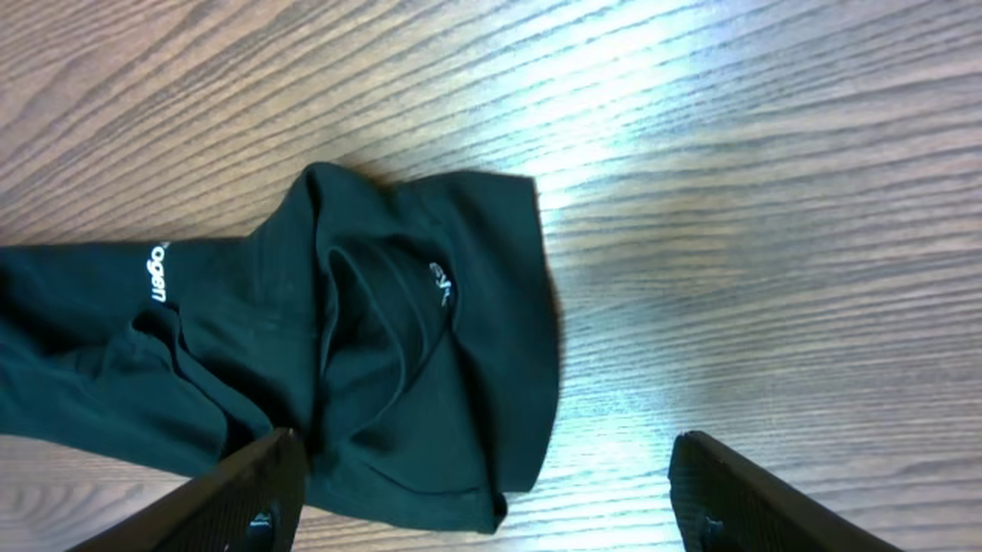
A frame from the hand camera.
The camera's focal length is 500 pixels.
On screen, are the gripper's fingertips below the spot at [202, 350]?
Yes.
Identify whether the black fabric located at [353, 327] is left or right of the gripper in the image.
Left.
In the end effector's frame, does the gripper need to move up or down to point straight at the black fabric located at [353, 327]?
Down.
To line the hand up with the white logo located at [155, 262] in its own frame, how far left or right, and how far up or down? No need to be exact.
19 cm left and 4 cm down.
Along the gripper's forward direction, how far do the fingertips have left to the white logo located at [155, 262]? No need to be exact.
About 19 cm.
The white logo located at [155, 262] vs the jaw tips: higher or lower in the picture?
Higher.
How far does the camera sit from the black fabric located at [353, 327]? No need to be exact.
About 25 cm.
